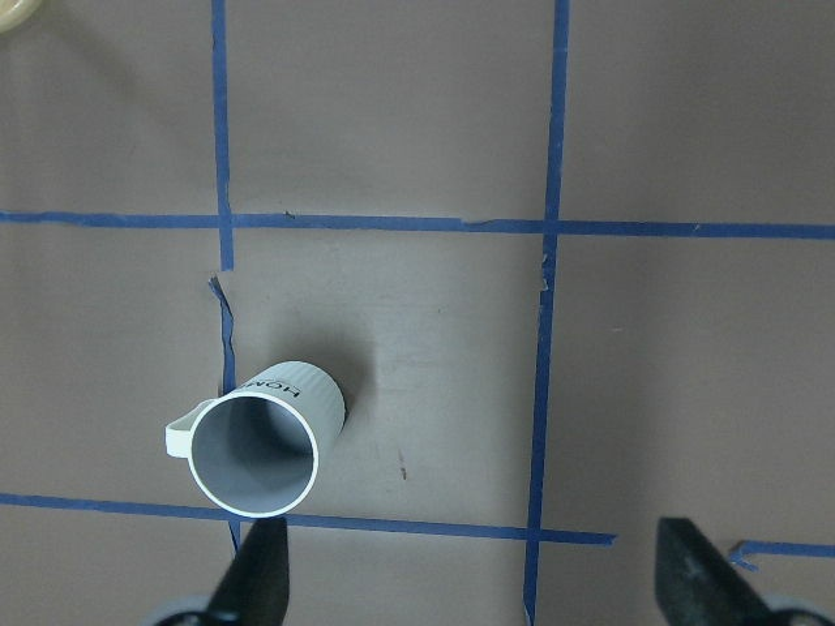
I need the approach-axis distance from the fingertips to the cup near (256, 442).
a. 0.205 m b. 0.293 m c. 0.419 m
b. 0.293 m
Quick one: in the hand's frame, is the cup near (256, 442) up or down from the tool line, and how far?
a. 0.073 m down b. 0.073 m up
a. 0.073 m down
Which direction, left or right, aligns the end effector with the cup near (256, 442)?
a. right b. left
b. left
